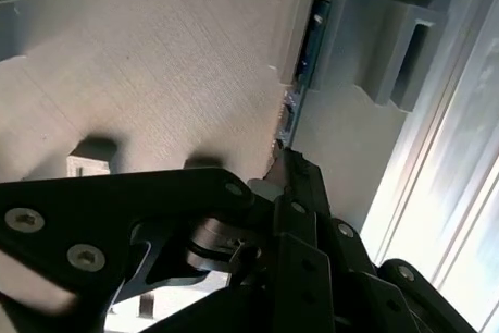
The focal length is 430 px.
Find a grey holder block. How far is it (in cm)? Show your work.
Pixel: (402, 51)
Opposite edges: (383, 104), (418, 6)
Size in the image = sqrt((418 - 383)**2 + (104 - 6)**2) = 104 px
Physical size ~ 3.4 cm
Distance = focal length * physical size / size in the image = 430 * 3.4 / 104 = 14.1 cm
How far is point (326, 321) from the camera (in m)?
0.082
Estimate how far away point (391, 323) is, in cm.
8.9
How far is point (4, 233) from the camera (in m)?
0.074
